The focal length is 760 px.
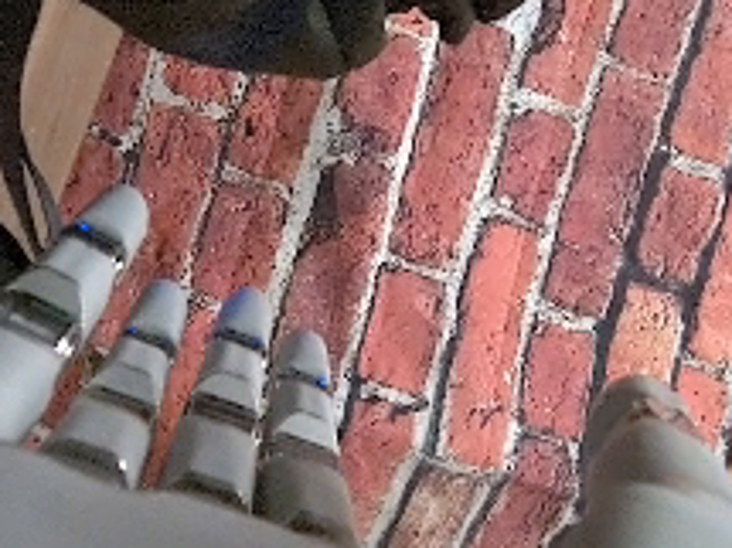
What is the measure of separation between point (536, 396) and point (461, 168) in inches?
7.02

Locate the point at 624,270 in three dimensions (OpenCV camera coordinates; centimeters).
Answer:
(21.1, -0.1, 64.7)

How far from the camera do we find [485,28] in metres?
0.618

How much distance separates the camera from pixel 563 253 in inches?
24.95

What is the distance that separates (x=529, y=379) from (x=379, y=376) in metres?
0.126

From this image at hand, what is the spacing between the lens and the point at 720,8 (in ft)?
2.155

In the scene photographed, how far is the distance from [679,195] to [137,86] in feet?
1.465

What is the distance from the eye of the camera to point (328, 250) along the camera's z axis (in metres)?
0.577

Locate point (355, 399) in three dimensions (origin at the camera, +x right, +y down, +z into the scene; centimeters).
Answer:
(-1.0, 8.9, 56.8)

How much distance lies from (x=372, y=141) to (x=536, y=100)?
0.471ft

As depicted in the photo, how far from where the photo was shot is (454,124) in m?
0.609

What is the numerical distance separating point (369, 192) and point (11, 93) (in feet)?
1.105

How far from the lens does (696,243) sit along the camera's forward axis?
66.1cm

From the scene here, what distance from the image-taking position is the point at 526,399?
24.01 inches

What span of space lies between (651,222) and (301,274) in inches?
11.75

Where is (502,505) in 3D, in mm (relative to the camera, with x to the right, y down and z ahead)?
(106, 171, 605)

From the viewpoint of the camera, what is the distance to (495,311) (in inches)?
24.11

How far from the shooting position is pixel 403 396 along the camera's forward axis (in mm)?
578
